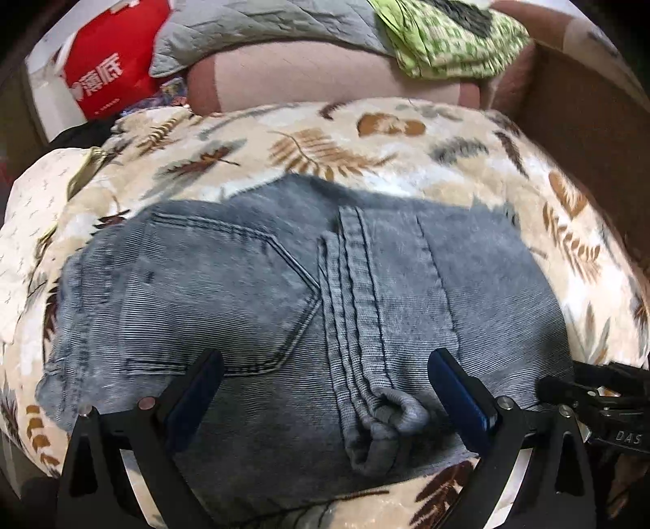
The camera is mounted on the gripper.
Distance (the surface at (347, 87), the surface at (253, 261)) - 21.1 in.
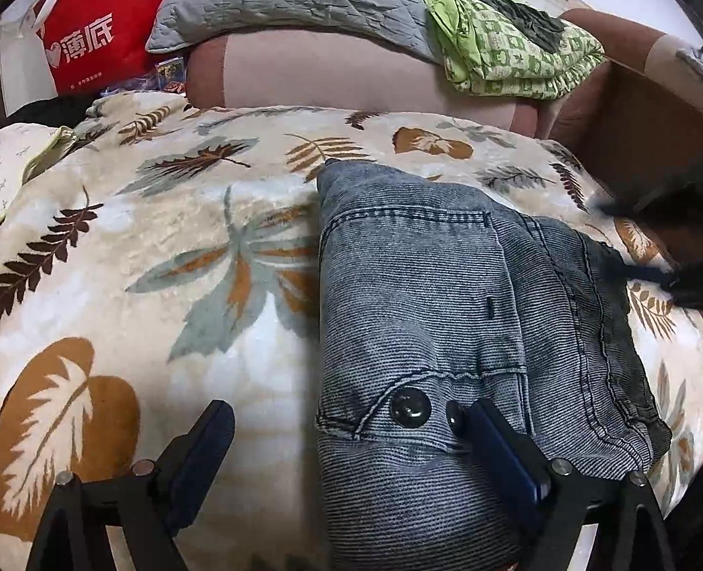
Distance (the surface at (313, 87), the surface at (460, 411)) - 23.6 in.
